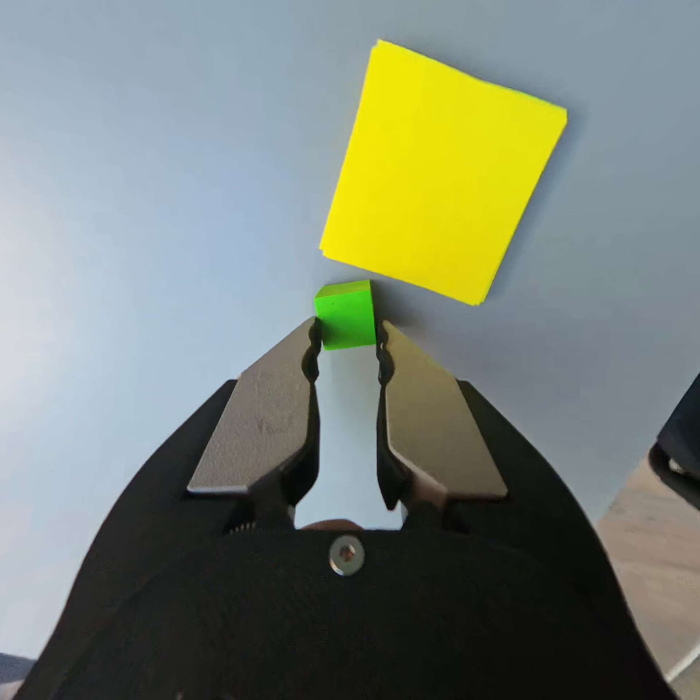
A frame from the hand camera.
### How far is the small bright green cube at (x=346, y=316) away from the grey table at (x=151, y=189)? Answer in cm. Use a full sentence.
The straight-line distance between the small bright green cube at (x=346, y=316) and the grey table at (x=151, y=189) is 11.1 centimetres.

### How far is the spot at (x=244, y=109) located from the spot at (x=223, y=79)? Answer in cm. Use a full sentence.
Taking depth into account, the spot at (x=244, y=109) and the spot at (x=223, y=79) are 1.3 centimetres apart.

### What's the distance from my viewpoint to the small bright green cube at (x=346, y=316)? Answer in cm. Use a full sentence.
The range from the camera to the small bright green cube at (x=346, y=316) is 12.9 centimetres.

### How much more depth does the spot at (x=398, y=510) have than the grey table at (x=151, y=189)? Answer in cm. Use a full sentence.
The spot at (x=398, y=510) is farther from the camera than the grey table at (x=151, y=189) by 6.1 centimetres.

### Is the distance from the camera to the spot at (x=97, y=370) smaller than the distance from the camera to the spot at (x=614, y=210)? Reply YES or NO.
NO

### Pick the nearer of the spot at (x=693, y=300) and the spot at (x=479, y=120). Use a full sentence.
Measured from the camera, the closer of the spot at (x=693, y=300) and the spot at (x=479, y=120) is the spot at (x=479, y=120).

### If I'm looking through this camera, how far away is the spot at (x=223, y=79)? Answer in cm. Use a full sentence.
The camera sees the spot at (x=223, y=79) at a depth of 12.3 centimetres.

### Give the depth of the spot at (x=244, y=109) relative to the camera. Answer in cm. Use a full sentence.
Judging by eye, the spot at (x=244, y=109) is 12.6 centimetres from the camera.

